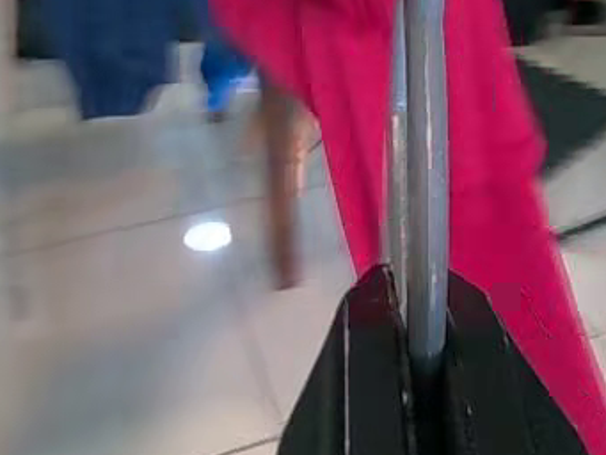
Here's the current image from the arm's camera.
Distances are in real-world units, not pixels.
Question: I want to know how far the spot at 429,105 is from the spot at 432,63.
Answer: Approx. 5mm.

Question: I want to know how far the spot at 438,187 is from the spot at 201,434.
Answer: Approx. 969mm.

Question: I want to know how far the spot at 558,452 is from the spot at 416,95.
Answer: Approx. 42mm.

Question: distance camera the spot at 432,63
Answer: Approx. 83mm.

Question: what depth is the spot at 438,187 at
Answer: Approx. 83mm.

Question: Please report the distance between the lens and the spot at 390,320.
Answer: Approx. 81mm.

Question: How much more distant from the viewpoint is the spot at 201,434 than the spot at 429,105?
Answer: Approx. 915mm.

Question: 38mm — is the spot at 558,452 closer than that to the camera? (Y/N)
Answer: N.

